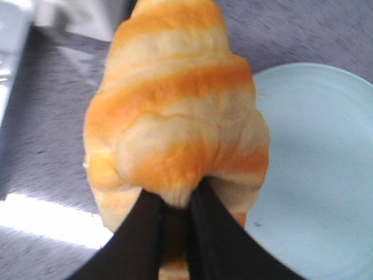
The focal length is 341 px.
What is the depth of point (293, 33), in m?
0.324
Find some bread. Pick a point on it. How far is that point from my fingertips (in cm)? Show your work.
Where the fingertips would meet: at (179, 201), depth ≈ 11.7 cm
Bread: at (174, 103), depth ≈ 10.1 cm
Forward = object depth − fingertip depth = 10.1 − 11.7 = -1.6 cm
Right of the fingertips ≈ -0.1 cm
Down from the fingertips ≈ -3.3 cm
Straight-line distance = √(forward² + right² + down²) = √((-1.6)² + (-0.1)² + (-3.3)²) = 3.7 cm
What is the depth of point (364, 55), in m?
0.327
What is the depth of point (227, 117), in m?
0.109
